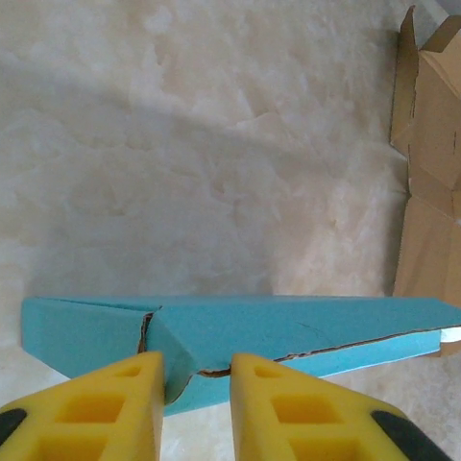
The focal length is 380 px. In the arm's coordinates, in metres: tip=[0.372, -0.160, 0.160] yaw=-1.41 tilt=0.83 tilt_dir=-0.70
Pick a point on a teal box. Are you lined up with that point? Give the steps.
Teal box: pixel (323, 336)
Where the gripper would land if lowered straight down: (138, 348)
Offset right in the picture ≈ 0.064 m
Offset up in the picture ≈ -0.001 m
Picture right, in the arm's axes = (cos(yaw), sin(yaw)) = (cos(-1.41), sin(-1.41)) = (0.160, -0.987)
Picture up, in the arm's axes = (-sin(yaw), cos(yaw)) = (0.987, 0.160)
Move = offset right × picture right + offset up × picture up = 0.064 × (0.160, -0.987) + (-0.001) × (0.987, 0.160) = (0.009, -0.063) m
New position = tip + move = (0.372, -0.160) + (0.009, -0.063) = (0.381, -0.223) m
Length of the move = √(0.009² + (-0.063)²) = 0.064 m
Lined up (within 0.02 m)? 0.064 ≥ 0.02, so no
